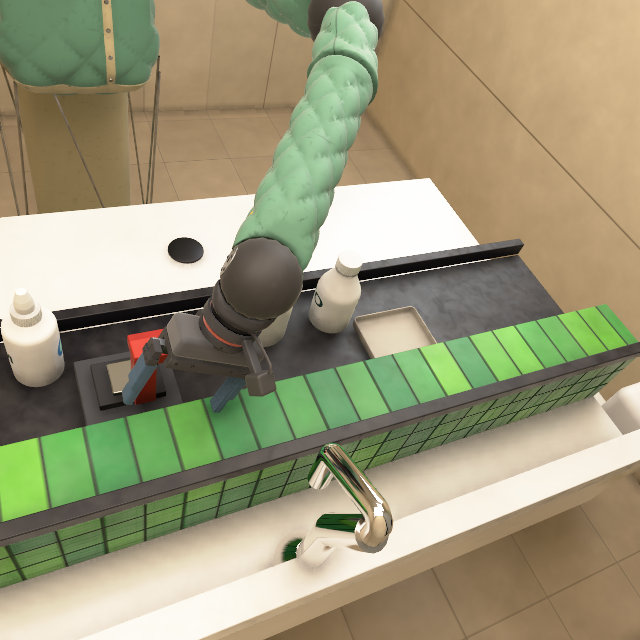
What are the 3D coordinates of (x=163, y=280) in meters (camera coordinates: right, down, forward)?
(-0.295, -0.074, 1.104)

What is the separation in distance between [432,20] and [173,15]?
3.680 ft

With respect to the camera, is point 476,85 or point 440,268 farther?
point 476,85

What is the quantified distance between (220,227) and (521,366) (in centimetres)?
66.0

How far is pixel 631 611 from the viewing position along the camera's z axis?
175.5 cm

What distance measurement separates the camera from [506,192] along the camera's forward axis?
7.795 ft

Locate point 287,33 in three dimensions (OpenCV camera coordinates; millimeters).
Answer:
(-151, -1334, 2729)

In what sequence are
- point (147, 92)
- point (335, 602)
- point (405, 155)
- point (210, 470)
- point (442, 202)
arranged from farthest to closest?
point (405, 155) > point (147, 92) > point (442, 202) > point (335, 602) > point (210, 470)

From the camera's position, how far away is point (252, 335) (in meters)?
0.640

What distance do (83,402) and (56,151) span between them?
1.079 meters

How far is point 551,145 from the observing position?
2135 millimetres

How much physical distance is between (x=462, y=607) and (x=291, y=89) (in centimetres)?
244.5

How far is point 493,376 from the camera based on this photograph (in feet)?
3.040

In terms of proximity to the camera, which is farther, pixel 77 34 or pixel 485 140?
pixel 485 140

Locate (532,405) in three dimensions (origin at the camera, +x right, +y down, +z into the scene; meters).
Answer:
(0.378, 0.152, 1.043)

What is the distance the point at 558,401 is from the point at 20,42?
49.24 inches

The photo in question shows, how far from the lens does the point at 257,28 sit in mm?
2653

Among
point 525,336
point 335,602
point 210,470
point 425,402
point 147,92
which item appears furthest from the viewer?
point 147,92

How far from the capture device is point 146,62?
1290mm

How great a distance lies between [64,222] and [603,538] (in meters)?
1.829

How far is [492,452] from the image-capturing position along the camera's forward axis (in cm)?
103.0

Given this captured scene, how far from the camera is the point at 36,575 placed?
746mm

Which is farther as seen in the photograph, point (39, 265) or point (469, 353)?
point (39, 265)
